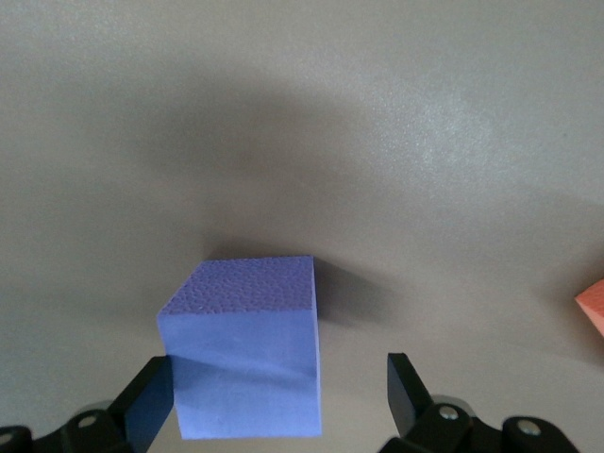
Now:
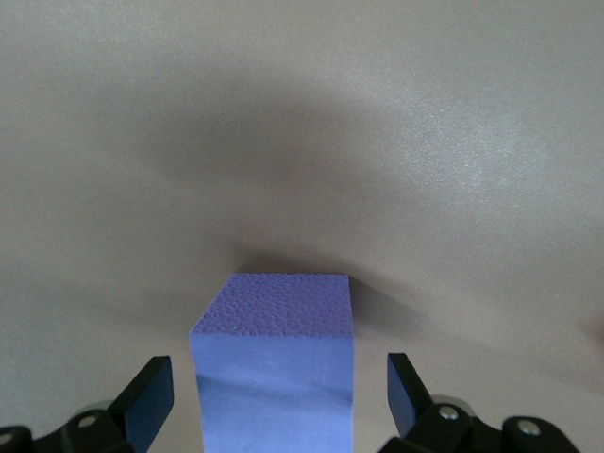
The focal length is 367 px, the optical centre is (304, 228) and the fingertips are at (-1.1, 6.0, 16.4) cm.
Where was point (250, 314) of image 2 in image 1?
[216, 295]
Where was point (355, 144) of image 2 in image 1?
[311, 130]
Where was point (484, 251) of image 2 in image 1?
[440, 225]
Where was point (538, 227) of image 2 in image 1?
[488, 200]
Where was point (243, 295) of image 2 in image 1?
[211, 280]
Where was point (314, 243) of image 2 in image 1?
[280, 228]
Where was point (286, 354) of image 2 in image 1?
[250, 328]
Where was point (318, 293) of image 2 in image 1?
[283, 273]
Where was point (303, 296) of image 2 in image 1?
[268, 277]
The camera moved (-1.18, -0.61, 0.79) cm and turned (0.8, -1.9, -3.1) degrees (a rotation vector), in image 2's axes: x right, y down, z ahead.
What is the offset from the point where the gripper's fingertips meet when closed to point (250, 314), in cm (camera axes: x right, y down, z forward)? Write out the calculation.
In image 1: (216, 295)
Lens distortion: small
Without the rotation = (216, 295) rotated by (-0.8, 1.9, 3.1) degrees = (225, 295)
Disparity in x = 225 - 250 = -25 px
Pixels from centre = 225 - 304 = -79 px
Depth = (focal length * move right - pixels from centre * move ahead) / disparity = (367 * (-1.18) - (-79) * 0.79) / (-25) = (-433.06 - (-62.41)) / (-25) = -370.65 / (-25) = 14.8 cm
Right of the camera = (x - centre x) * depth / focal length = (250 - 304) * 14.8 / 367 = -2.2 cm
Down from the camera = (y - centre y) * depth / focal length = (314 - 228) * 14.8 / 367 = 3.5 cm
From the fingertips = (right, down, depth) - fingertips = (-2.2, 3.5, 14.8) - (-1.1, 6.0, 16.4) = (-1.1, -2.5, -1.6) cm
If I closed now, would that point be between the fingertips? no
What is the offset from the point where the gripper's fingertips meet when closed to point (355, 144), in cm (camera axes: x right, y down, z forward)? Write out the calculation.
In image 1: (311, 130)
Lens distortion: small
Without the rotation = (311, 130) rotated by (-0.8, 1.9, 3.1) degrees = (328, 136)
Disparity in x = 328 - 355 = -27 px
Pixels from centre = 328 - 304 = 24 px
Depth = (focal length * move right - pixels from centre * move ahead) / disparity = (367 * (-1.18) - 24 * 0.79) / (-27) = (-433.06 - 18.96) / (-27) = -452.02 / (-27) = 16.7 cm
Right of the camera = (x - centre x) * depth / focal length = (355 - 304) * 16.7 / 367 = 2.3 cm
Down from the camera = (y - centre y) * depth / focal length = (144 - 228) * 16.7 / 367 = -3.8 cm
From the fingertips = (right, down, depth) - fingertips = (2.3, -3.8, 16.7) - (-1.1, 6.0, 16.4) = (3.4, -9.8, 0.3) cm
If I closed now, would that point be between the fingertips? no
